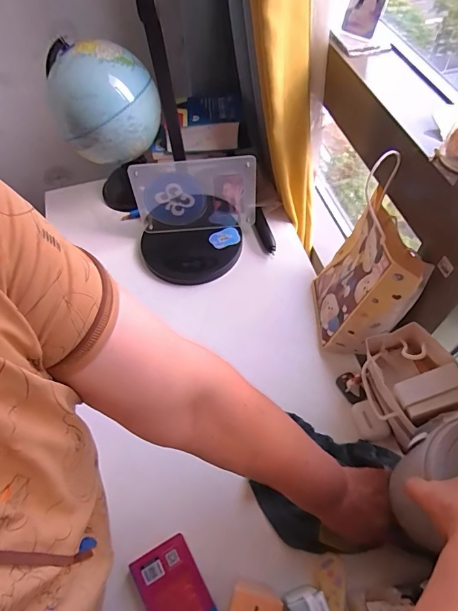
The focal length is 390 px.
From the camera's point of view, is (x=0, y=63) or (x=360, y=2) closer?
(x=360, y=2)

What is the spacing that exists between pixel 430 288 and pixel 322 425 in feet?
0.841

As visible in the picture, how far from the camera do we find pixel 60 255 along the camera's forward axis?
26.9 cm

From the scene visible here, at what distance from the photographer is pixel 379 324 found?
57.1cm

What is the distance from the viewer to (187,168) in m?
0.780

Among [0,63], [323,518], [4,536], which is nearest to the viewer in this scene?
[4,536]

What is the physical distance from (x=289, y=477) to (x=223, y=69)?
88.4 cm

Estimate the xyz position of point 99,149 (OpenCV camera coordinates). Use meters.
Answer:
(-0.232, -0.278, 0.714)

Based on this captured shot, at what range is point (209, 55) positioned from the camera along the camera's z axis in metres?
0.923

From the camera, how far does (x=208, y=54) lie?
0.927 m

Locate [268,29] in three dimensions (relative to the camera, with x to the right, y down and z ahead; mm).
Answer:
(57, -404, 596)

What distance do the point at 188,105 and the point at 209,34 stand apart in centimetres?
18.7

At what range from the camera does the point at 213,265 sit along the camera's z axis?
74.9 centimetres

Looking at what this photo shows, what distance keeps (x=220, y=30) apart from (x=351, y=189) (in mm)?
468

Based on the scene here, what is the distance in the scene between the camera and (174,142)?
0.683 metres

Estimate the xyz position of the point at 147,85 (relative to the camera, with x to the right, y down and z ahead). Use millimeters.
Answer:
(-140, -378, 694)

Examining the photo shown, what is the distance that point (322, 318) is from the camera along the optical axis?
663 millimetres

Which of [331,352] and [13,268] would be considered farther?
[331,352]

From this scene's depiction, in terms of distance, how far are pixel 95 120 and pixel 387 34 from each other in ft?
1.586

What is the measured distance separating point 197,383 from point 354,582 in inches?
13.97

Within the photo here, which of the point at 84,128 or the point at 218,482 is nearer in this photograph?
the point at 218,482

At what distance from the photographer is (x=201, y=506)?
22.29 inches

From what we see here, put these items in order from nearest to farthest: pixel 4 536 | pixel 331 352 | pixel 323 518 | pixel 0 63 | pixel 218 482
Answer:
pixel 4 536
pixel 323 518
pixel 218 482
pixel 331 352
pixel 0 63
